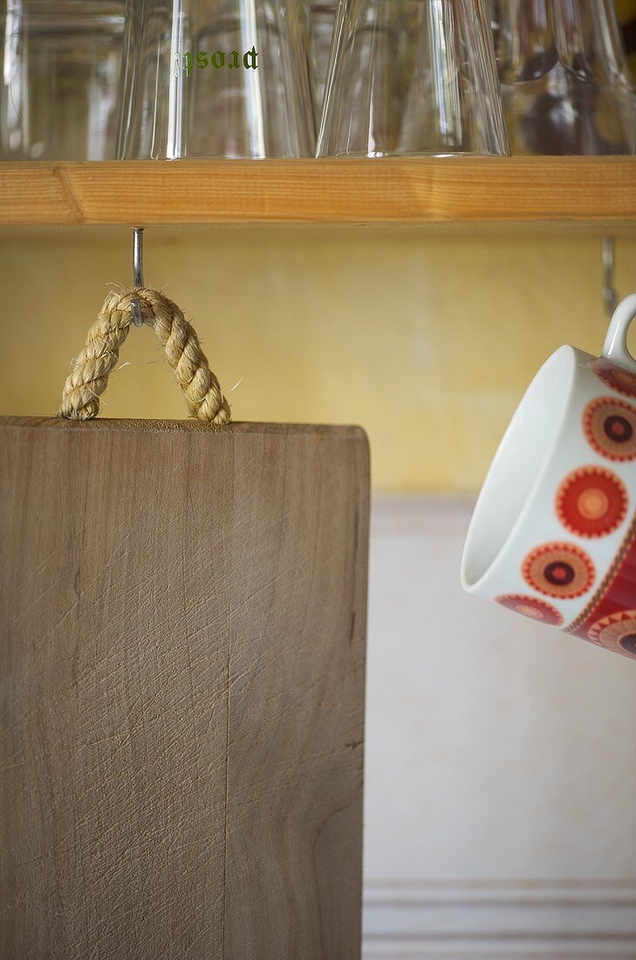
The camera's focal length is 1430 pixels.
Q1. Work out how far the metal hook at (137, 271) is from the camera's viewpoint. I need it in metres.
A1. 0.445m

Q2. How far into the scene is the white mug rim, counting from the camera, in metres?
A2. 0.416m

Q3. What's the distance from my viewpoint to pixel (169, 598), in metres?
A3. 0.452m

